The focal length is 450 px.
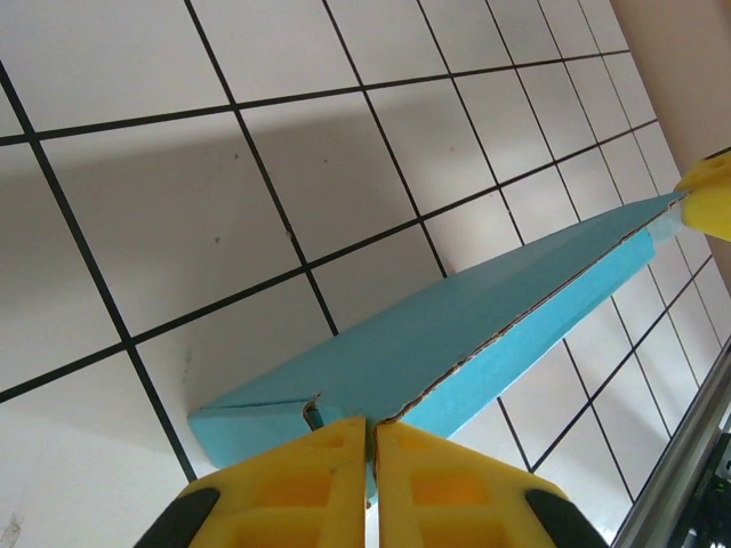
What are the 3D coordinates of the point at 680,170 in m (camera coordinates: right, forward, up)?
(0.447, 0.631, 0.149)

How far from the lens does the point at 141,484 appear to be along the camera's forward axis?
0.193 m

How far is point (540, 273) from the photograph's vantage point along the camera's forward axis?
169 mm

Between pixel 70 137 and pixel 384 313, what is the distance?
0.184m

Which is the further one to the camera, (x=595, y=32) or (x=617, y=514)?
(x=595, y=32)

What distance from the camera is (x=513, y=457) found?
32.0 cm

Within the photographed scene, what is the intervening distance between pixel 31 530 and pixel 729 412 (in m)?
0.668

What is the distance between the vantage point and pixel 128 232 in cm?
21.1

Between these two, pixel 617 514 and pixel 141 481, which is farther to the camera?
pixel 617 514

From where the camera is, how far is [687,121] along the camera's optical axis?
610mm

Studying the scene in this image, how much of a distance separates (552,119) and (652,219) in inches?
11.93

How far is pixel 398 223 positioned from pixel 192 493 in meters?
0.257

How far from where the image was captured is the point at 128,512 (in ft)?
0.617

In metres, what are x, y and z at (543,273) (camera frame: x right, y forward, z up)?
(0.067, 0.169, 0.001)

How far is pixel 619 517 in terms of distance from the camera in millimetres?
373

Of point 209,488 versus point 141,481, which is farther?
point 141,481

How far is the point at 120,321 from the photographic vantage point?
20.2 centimetres

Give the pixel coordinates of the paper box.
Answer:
(457, 330)
